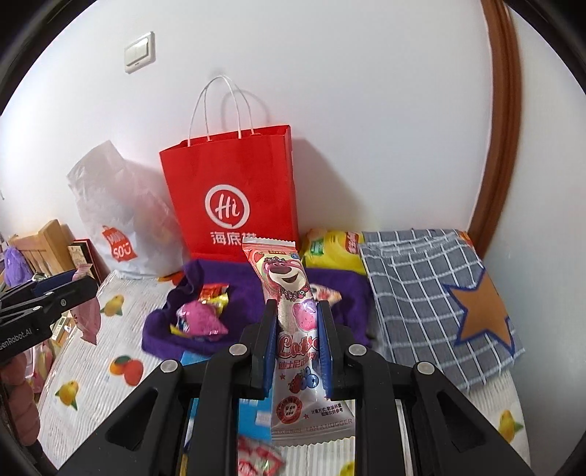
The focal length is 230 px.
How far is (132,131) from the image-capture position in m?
0.381

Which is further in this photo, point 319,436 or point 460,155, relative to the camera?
point 460,155

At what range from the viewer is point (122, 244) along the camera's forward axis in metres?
0.372

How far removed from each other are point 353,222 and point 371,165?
0.136 meters

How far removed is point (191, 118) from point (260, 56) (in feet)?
0.619

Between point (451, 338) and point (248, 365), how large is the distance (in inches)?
13.41

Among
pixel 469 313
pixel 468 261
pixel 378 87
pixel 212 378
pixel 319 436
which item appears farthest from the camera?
pixel 468 261

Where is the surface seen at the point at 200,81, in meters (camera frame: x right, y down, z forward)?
(-0.194, -0.337, 0.330)

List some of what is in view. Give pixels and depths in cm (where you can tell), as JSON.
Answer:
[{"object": "orange star", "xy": [481, 310], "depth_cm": 28.6}, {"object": "purple cloth", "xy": [249, 297], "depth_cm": 39.7}, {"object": "yellow snack bag", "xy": [329, 249], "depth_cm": 43.5}, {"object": "long pink bear-print snack packet", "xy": [289, 293], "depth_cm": 11.4}, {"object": "fruit-print bedsheet", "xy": [109, 329]}, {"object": "red paper bag", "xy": [234, 197], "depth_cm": 35.3}]

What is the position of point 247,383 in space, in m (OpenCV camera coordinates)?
(-0.017, 0.046, 0.066)

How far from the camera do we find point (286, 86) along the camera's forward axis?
334 millimetres

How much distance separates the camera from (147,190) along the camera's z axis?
38.2cm

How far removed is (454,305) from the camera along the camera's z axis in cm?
31.8

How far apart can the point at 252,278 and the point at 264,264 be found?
309 millimetres

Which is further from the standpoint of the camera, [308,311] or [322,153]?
[322,153]

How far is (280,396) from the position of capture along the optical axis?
90 mm

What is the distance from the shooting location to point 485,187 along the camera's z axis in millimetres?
385

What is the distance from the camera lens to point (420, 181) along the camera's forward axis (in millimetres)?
423
